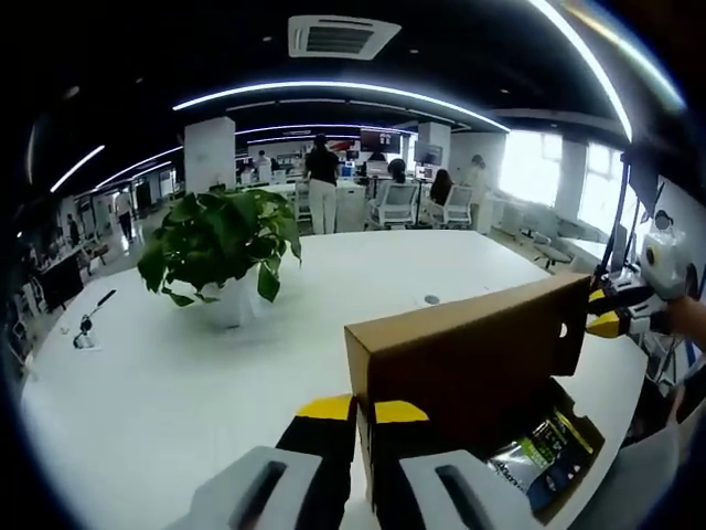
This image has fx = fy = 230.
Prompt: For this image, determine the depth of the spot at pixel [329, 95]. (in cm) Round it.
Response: 342 centimeters

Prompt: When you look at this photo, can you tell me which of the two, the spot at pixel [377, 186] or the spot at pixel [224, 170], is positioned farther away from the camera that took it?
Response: The spot at pixel [224, 170]

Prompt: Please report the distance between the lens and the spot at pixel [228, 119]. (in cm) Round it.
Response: 346 centimeters

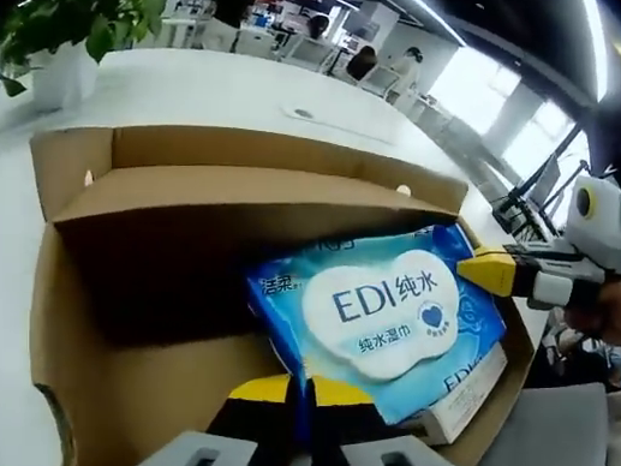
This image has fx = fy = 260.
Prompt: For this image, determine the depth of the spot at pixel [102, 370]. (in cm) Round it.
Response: 9 centimeters

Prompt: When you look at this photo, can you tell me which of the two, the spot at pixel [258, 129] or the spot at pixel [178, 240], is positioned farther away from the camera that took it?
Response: The spot at pixel [258, 129]

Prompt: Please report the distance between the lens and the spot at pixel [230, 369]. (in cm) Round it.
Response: 13 centimeters

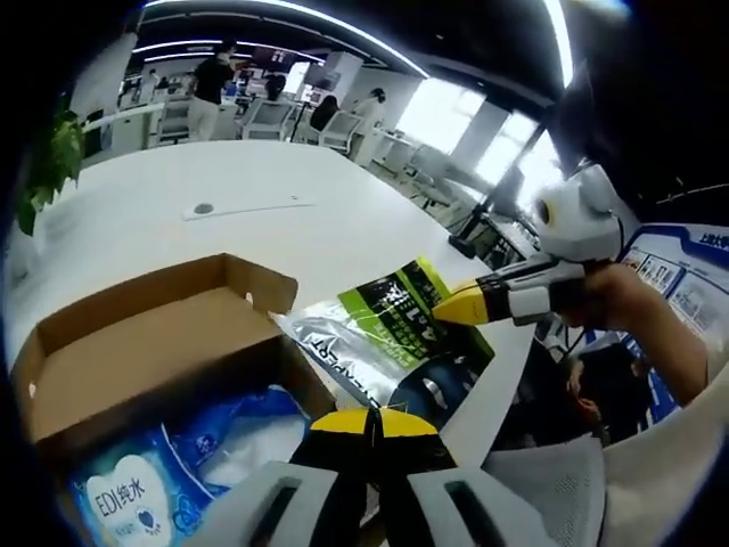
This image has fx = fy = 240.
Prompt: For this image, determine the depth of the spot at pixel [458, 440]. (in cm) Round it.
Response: 25 centimeters

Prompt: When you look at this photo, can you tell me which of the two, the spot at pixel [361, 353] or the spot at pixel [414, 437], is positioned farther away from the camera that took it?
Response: The spot at pixel [361, 353]

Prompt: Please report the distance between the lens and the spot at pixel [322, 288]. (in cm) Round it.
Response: 34 centimeters

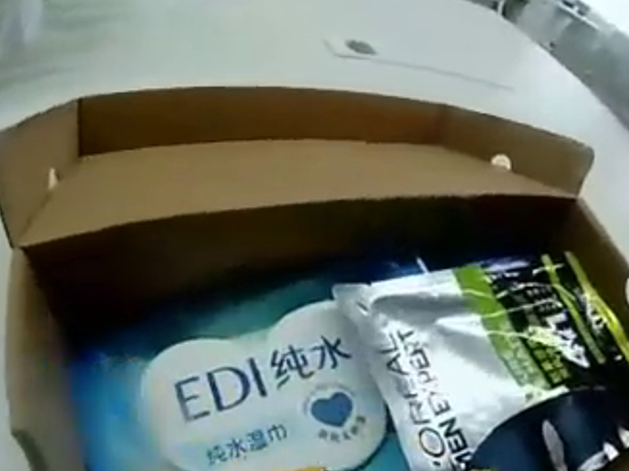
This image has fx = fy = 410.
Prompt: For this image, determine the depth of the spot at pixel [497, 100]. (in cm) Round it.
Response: 51 centimeters

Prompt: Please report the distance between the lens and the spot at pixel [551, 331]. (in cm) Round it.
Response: 17 centimeters

